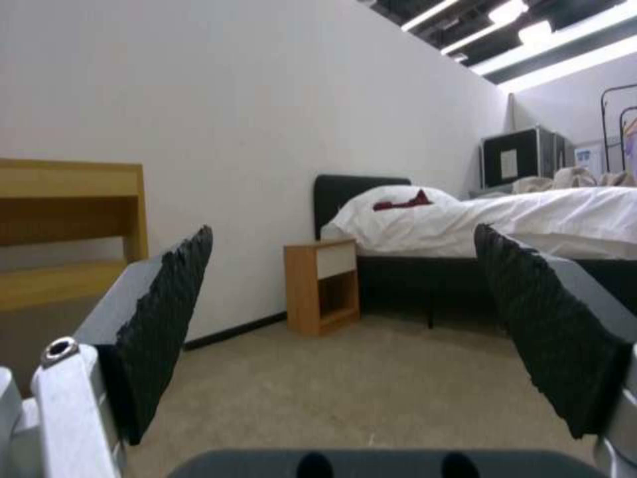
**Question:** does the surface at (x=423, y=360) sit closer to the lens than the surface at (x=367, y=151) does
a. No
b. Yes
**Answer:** b. Yes

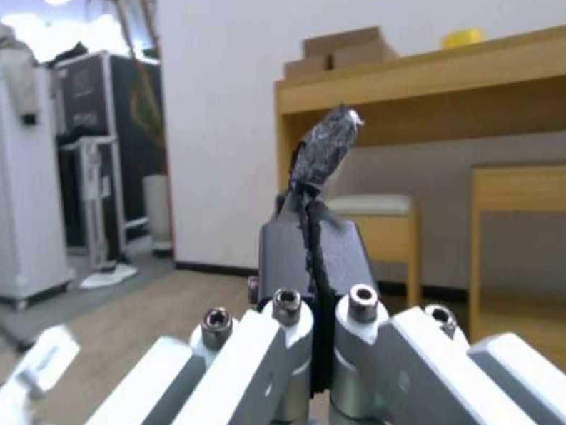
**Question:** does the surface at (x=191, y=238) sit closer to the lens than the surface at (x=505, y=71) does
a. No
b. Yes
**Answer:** a. No

